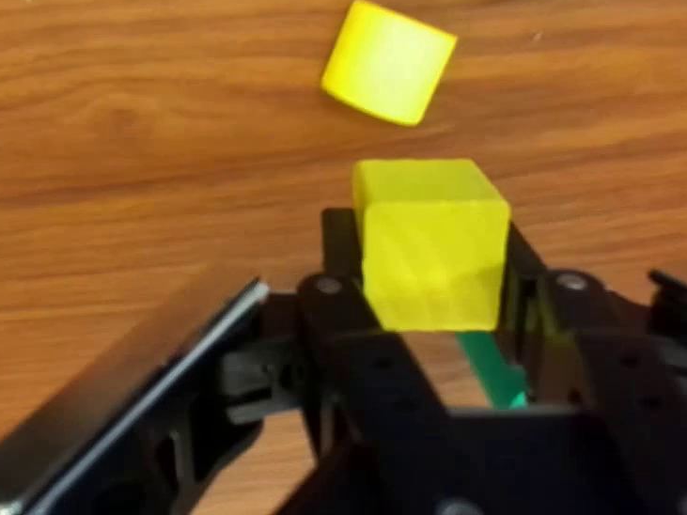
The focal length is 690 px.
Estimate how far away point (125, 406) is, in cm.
9.3
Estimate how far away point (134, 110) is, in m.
0.23
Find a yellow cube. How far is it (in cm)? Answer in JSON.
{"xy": [431, 208], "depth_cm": 14.3}
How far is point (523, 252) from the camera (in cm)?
14.5
